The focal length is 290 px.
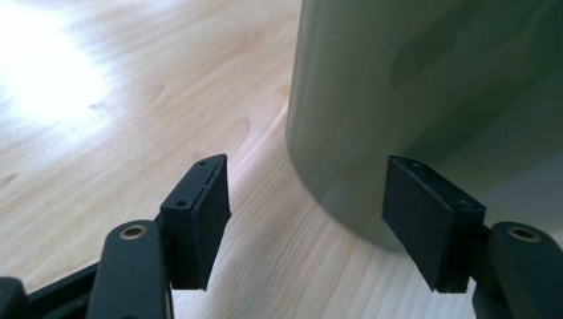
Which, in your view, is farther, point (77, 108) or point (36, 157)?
point (77, 108)

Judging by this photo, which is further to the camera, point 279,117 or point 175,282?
point 279,117

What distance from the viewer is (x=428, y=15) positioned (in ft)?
0.261

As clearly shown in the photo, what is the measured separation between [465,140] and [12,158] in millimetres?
217

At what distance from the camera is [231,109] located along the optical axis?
20.2 cm

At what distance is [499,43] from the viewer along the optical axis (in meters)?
0.074

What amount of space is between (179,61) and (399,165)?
19.2cm

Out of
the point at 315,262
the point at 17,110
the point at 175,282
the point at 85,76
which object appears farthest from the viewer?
the point at 85,76

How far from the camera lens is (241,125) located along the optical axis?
0.195 m

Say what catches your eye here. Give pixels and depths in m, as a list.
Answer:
- bin wall (425,100): 0.095 m

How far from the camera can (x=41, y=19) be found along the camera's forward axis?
0.225m

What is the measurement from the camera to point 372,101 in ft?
0.353

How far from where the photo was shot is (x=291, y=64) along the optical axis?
243 millimetres

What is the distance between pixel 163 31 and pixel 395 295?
0.255 m

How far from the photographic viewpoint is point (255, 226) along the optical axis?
0.514 feet

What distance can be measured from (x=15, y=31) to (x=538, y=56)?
305 mm

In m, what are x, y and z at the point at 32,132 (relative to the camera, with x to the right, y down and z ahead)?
(-0.146, -0.016, 0.168)

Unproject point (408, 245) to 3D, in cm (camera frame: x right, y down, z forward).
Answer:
(3.8, 2.6, 8.7)
